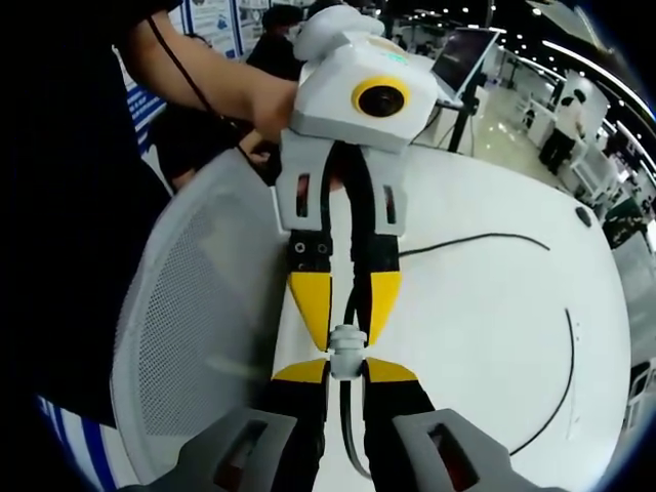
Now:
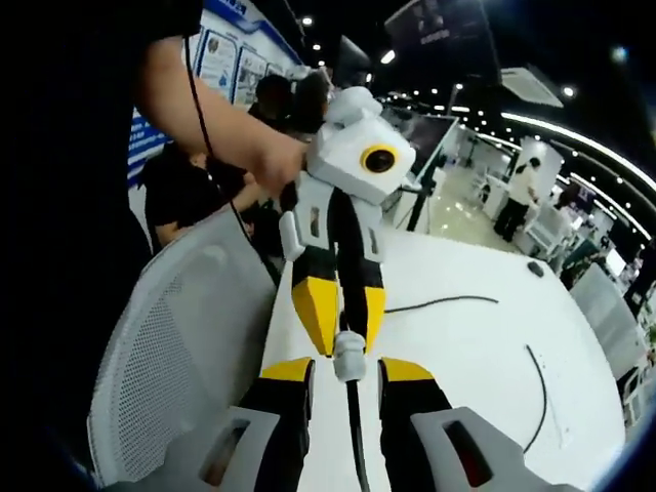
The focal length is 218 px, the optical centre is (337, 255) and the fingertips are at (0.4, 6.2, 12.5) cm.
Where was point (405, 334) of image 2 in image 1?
[439, 277]
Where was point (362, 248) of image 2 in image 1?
[373, 219]
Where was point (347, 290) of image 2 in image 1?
[358, 268]
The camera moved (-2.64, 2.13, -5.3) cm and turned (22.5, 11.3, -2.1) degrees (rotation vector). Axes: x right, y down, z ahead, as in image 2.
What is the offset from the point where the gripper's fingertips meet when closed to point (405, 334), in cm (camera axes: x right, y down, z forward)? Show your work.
Match in image 1: (439, 277)
Lens distortion: too large to triangulate
Depth by eye ≈ 35.2 cm
Right of the camera ≈ 11.9 cm
Down from the camera ≈ 13.9 cm
From the fingertips = (right, down, depth) - fingertips = (11.9, 13.9, 35.2) - (0.4, 6.2, 12.5) = (11.5, 7.7, 22.7) cm
Would closing now pinch that exact spot? no
